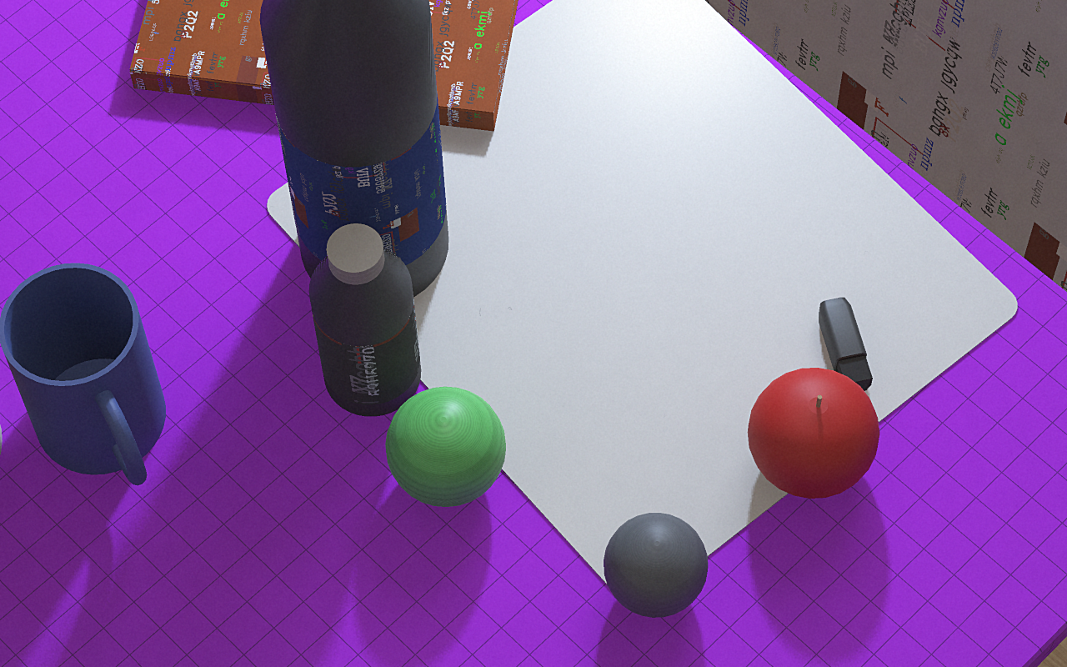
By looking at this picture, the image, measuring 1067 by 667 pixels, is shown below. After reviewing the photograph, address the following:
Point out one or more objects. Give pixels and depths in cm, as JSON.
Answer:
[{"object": "ball", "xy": [445, 446], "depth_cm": 145.0}, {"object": "mug", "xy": [77, 343], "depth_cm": 152.7}]

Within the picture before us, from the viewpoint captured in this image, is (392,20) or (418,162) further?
(418,162)

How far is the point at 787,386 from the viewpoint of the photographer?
1467 millimetres

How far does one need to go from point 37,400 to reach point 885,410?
475 mm

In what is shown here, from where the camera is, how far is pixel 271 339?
155.7cm

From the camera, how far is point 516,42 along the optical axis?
165.2 cm

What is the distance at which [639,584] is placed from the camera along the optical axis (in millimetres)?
1428

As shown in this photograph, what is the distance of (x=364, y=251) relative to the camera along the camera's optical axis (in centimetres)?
141.7

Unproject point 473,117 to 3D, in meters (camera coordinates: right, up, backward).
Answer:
(-0.036, 0.130, -1.611)

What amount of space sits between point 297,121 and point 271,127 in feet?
0.732

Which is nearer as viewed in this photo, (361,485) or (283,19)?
(283,19)

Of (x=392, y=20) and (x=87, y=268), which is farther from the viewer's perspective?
(x=87, y=268)

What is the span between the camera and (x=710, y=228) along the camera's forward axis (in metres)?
1.586

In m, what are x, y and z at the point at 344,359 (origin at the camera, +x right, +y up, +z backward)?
(-0.104, -0.014, -1.473)

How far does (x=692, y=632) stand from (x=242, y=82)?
43.7cm

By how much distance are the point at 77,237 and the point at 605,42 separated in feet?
1.125

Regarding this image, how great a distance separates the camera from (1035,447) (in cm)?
151.7

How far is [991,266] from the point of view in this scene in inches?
61.95
